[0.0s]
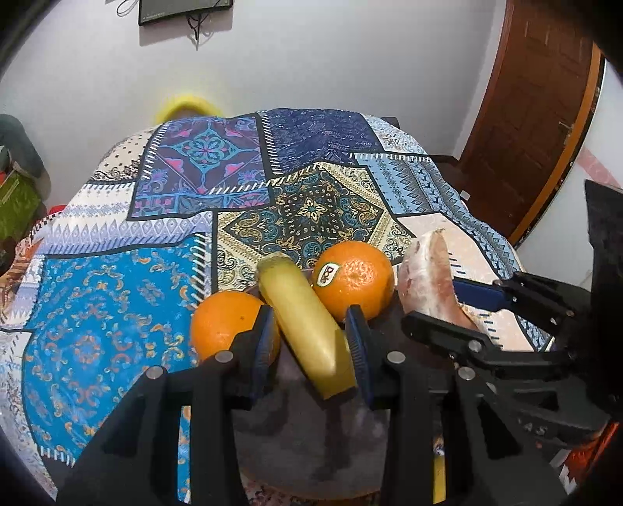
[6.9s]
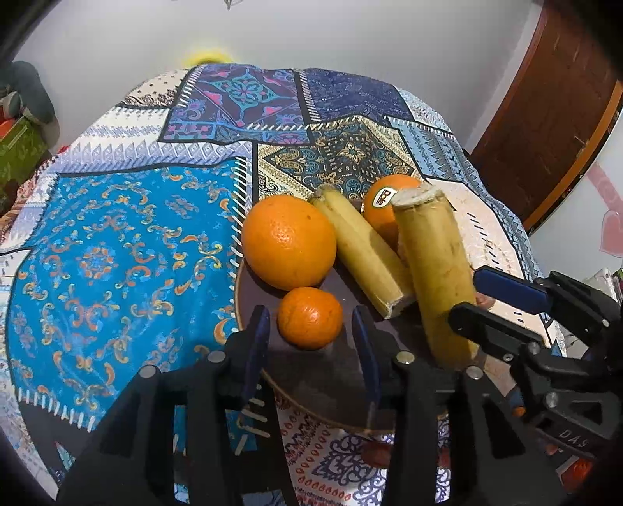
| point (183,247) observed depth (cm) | 15.9 |
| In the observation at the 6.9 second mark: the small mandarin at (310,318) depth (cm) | 11.4 |
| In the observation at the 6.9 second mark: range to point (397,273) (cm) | 14.5 |
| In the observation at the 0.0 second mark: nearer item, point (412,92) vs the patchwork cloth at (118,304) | patchwork cloth at (118,304) |
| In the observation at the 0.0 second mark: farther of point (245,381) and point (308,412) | point (308,412) |
